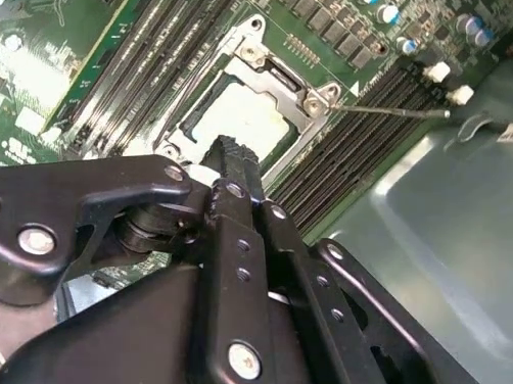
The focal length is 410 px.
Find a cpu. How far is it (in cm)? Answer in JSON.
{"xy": [244, 117], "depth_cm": 22.0}
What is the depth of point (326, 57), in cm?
21.4
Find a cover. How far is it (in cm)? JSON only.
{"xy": [281, 82], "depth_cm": 21.4}
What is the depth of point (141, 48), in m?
0.206
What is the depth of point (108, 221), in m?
0.096
